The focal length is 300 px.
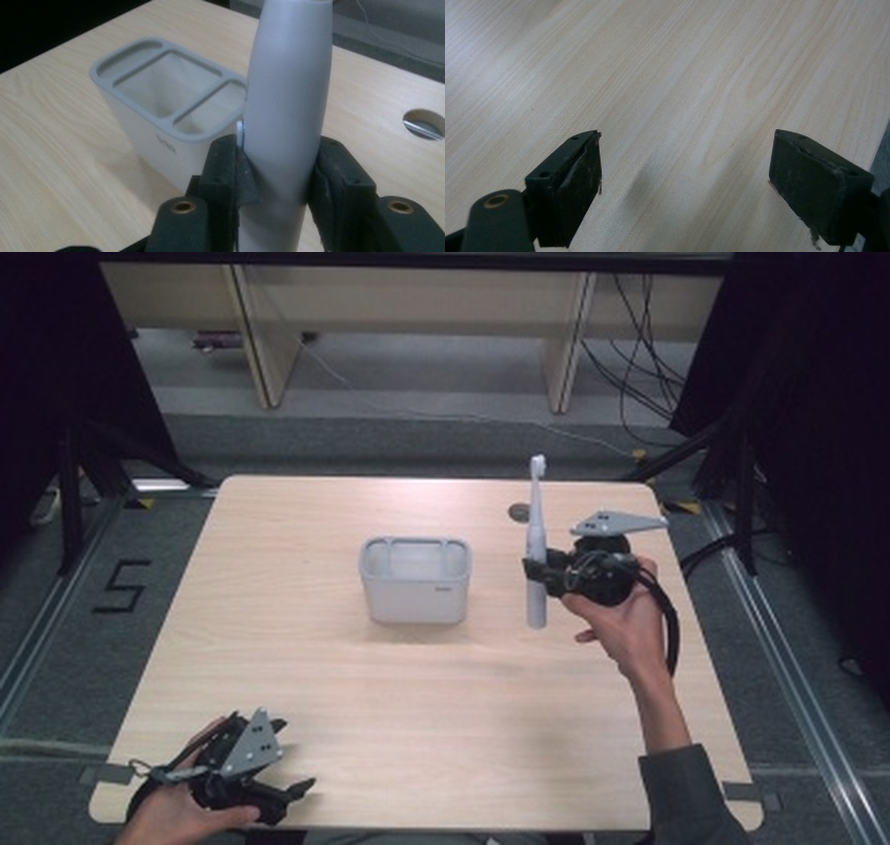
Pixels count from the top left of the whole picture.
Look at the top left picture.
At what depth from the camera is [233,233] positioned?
2.96 inches

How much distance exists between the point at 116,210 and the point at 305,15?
282 millimetres

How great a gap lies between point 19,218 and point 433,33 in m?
2.005

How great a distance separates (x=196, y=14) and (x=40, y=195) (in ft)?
1.293

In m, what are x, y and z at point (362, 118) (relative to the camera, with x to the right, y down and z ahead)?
(0.166, -0.009, 0.342)

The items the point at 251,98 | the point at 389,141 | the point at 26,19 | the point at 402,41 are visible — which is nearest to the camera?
the point at 251,98

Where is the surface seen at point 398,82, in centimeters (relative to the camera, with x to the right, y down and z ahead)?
(23.4, -5.7, 37.8)

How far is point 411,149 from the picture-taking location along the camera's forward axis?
304 mm

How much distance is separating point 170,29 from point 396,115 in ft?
1.269

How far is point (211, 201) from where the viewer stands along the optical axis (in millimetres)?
71

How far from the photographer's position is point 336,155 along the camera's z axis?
8.5cm

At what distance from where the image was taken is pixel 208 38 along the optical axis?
50.0 cm

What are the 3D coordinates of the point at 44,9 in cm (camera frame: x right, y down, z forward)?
(-53.6, -35.4, 95.7)

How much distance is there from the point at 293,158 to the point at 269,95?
20mm

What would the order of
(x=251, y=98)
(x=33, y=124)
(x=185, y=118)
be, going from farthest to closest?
(x=33, y=124), (x=185, y=118), (x=251, y=98)

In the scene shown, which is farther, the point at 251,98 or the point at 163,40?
the point at 163,40

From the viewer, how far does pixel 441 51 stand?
1.492m

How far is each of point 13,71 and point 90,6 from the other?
0.674 meters

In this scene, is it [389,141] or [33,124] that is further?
[33,124]

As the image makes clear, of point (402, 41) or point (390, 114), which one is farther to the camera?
point (402, 41)

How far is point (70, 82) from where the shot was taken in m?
0.456

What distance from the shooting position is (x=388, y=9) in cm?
182.6

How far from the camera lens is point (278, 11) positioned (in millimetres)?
74
